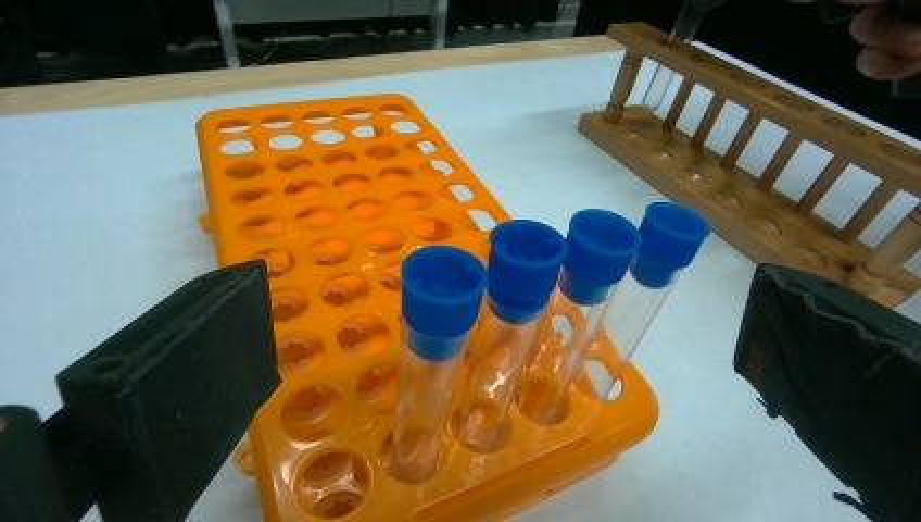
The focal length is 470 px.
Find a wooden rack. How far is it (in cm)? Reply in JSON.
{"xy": [772, 225], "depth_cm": 30.4}
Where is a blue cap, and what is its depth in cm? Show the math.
Pixel: (672, 227)
Endpoints: (640, 281), (687, 207)
Span in the image = √((687 − 640)² + (281 − 207)²) = 88 px
Real span ≈ 2.3 cm
Depth = focal length × real span ÷ span in the image = 470 × 2.3 ÷ 88 = 12.3 cm
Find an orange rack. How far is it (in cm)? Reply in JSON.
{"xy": [344, 188], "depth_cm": 22.8}
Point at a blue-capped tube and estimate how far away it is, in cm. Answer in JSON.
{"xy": [442, 272], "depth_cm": 9.1}
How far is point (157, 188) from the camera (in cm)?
28.2
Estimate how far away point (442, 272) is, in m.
0.091
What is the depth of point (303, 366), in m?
0.154
